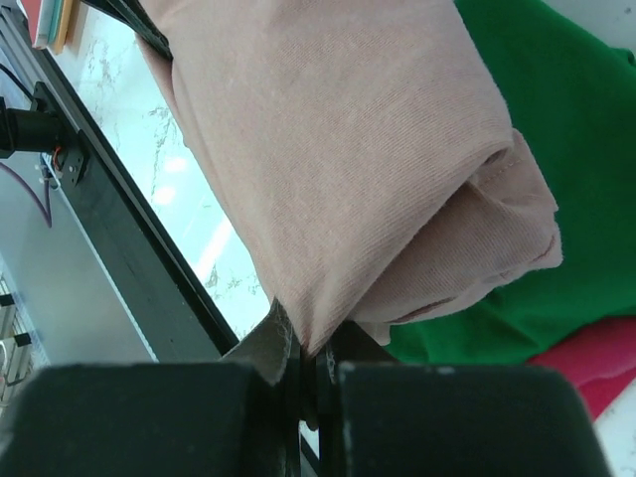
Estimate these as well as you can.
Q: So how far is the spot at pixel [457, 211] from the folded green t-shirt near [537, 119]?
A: 14 cm.
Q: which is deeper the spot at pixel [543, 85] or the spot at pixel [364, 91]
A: The spot at pixel [543, 85].
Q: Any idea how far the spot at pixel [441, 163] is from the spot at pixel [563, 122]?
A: 16 cm.
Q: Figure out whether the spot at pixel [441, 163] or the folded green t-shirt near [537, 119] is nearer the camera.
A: The spot at pixel [441, 163].
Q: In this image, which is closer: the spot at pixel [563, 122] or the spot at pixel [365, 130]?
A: The spot at pixel [365, 130].
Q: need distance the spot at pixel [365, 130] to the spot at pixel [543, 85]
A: 16 cm.
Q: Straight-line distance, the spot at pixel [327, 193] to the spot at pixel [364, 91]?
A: 3 cm.
